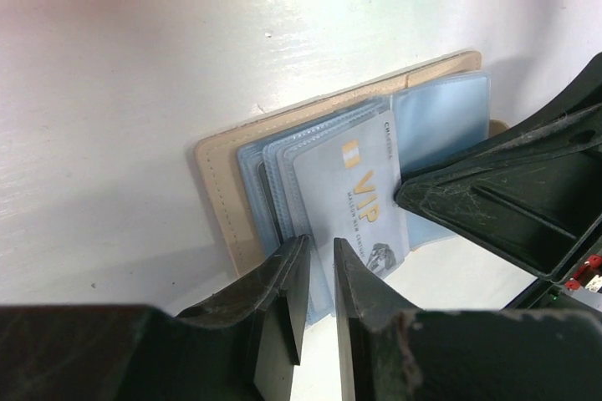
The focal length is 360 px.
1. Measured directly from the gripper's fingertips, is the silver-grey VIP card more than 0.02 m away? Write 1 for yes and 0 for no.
1
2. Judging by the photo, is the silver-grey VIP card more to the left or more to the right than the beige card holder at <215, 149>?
Right
